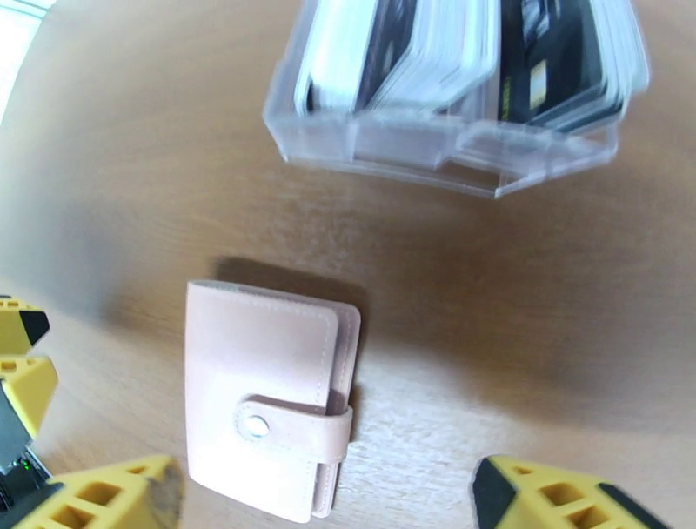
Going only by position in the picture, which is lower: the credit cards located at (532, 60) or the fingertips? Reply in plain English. The fingertips are lower in the picture.
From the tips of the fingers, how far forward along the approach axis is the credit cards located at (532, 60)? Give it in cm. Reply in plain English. 3.4 centimetres ahead.
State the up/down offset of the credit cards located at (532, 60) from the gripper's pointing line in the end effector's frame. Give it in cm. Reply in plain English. Target offset 10.6 centimetres up.
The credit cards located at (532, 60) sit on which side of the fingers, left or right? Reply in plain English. Should be right.
